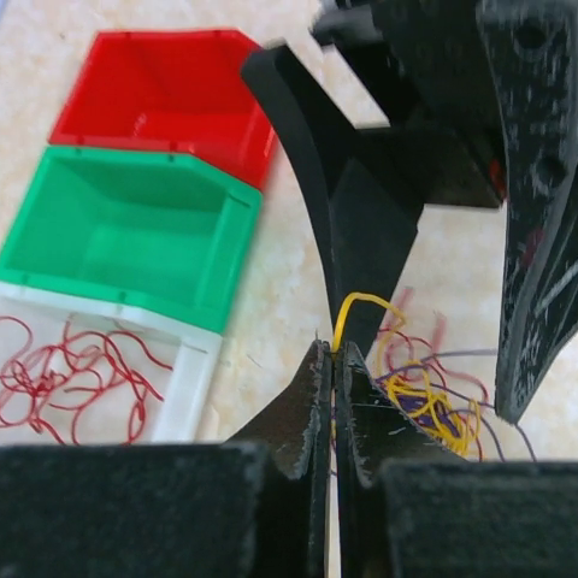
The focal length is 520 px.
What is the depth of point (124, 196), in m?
0.47
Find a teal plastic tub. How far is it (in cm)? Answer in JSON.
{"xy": [133, 228], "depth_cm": 47.6}
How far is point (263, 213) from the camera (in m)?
0.45
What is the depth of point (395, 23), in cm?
14.2
